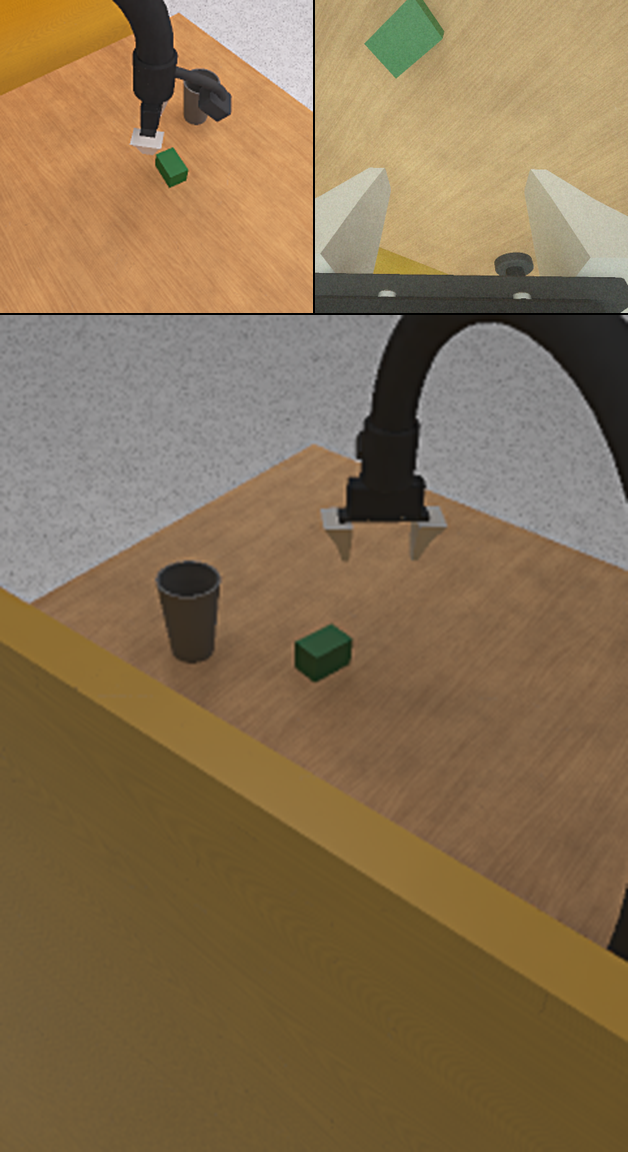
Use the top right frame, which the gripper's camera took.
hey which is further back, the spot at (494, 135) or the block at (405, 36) the spot at (494, 135)
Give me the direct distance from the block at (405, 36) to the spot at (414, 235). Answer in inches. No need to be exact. 15 inches
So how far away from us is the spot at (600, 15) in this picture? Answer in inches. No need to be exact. 9 inches
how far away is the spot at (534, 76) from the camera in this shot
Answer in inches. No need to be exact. 10 inches
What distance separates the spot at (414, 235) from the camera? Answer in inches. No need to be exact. 17 inches
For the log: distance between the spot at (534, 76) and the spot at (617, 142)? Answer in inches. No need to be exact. 7 inches
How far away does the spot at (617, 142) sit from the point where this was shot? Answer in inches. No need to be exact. 12 inches
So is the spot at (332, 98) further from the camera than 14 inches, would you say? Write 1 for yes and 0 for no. 0
